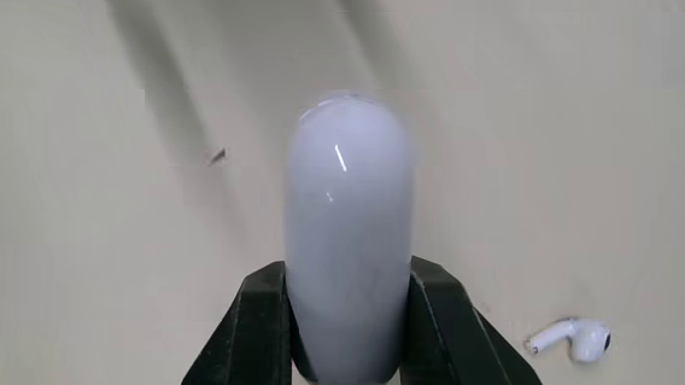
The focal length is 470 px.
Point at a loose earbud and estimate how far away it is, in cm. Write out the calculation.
Pixel: (587, 342)
Edges: (538, 332), (609, 345)
Size in the image = √((609 − 538)² + (345 − 332)²) = 72 px
Physical size ≈ 2.8 cm
Depth = focal length × physical size ÷ size in the image = 470 × 2.8 ÷ 72 = 18.3 cm
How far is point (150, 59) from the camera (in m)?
0.18
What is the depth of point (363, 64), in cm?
19.4
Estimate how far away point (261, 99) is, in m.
0.19
